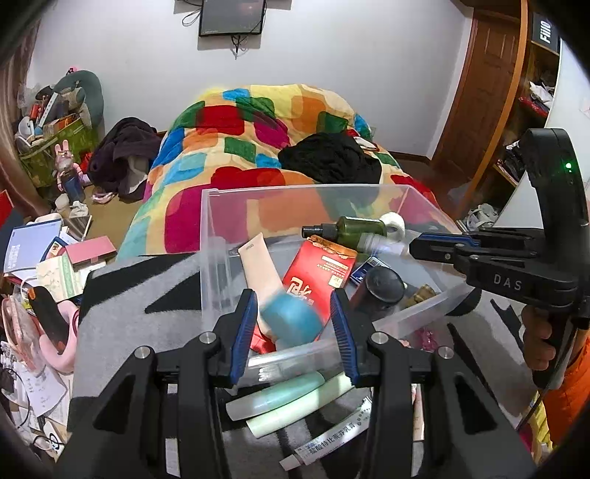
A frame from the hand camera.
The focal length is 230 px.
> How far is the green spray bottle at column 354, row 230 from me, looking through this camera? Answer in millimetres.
242 millimetres
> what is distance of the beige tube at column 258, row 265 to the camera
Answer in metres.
0.216 metres
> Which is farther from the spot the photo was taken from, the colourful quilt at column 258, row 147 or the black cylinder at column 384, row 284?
the colourful quilt
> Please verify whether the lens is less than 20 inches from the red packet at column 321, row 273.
yes
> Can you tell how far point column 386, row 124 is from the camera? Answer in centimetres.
179.5 centimetres
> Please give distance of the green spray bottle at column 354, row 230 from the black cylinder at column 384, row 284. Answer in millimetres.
129 millimetres
